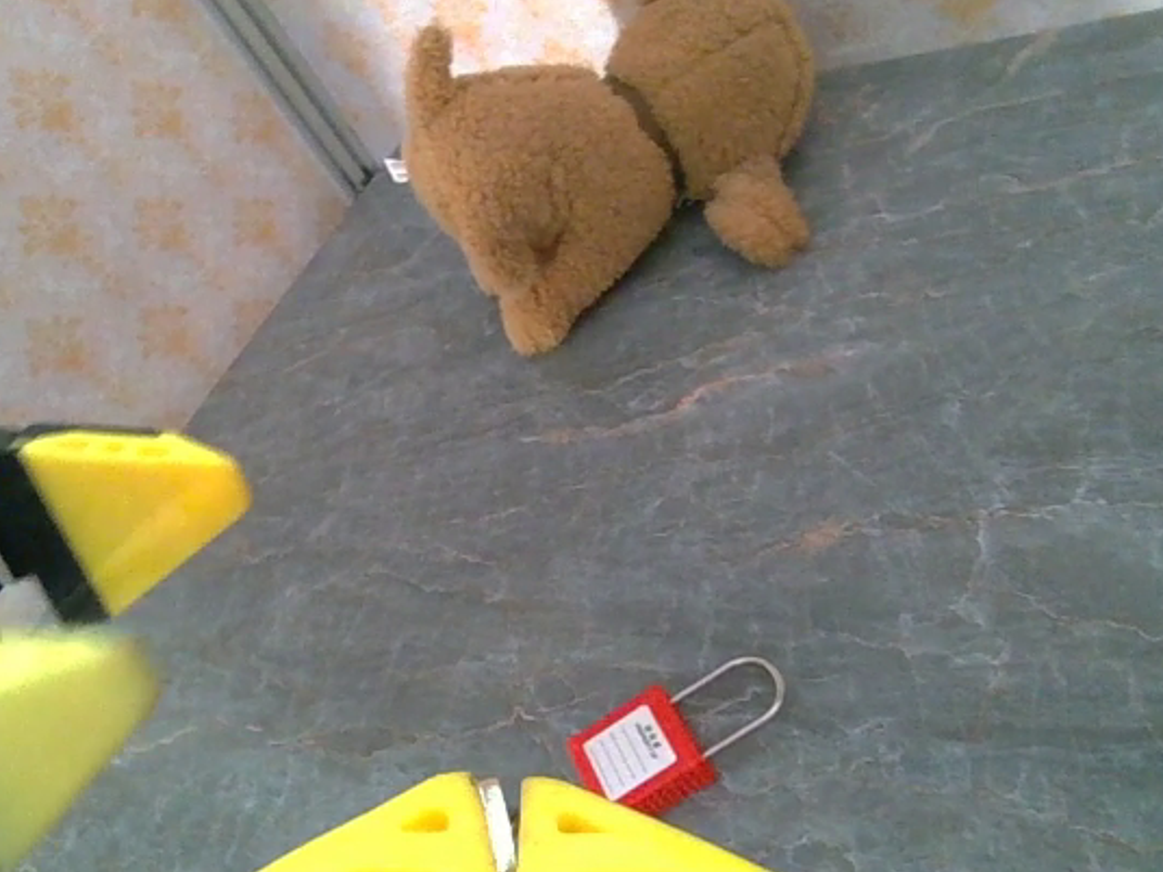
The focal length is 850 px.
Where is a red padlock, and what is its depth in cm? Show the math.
Position in the image: (643, 760)
Opposite edges: (655, 686), (715, 779)
Size in pixels = sqrt((715 - 655)**2 + (779 - 686)**2) = 111 px
Physical size ~ 4.0 cm
Depth = focal length * physical size / size in pixels = 850 * 4.0 / 111 = 30.6 cm
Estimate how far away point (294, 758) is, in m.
0.433
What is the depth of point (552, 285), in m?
0.487
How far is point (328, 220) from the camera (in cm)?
87.0
